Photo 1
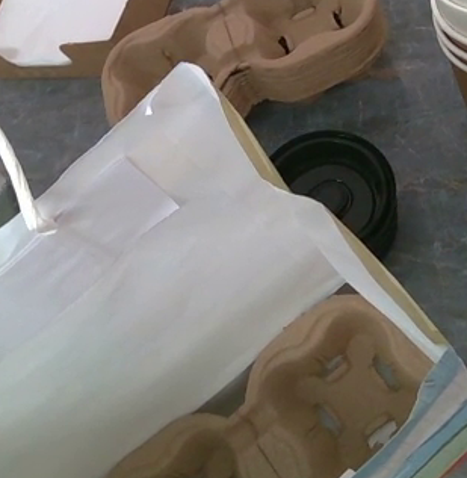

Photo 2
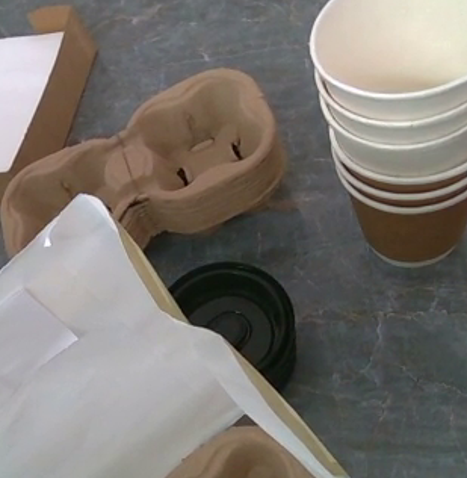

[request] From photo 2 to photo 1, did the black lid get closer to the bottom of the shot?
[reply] No.
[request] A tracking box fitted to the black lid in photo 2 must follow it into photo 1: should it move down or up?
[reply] Up.
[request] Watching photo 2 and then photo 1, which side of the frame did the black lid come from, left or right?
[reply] Left.
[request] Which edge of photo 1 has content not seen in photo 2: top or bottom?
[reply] Bottom.
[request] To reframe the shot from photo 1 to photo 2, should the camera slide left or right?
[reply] Right.
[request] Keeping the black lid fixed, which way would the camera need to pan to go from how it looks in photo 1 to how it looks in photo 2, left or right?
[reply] Right.
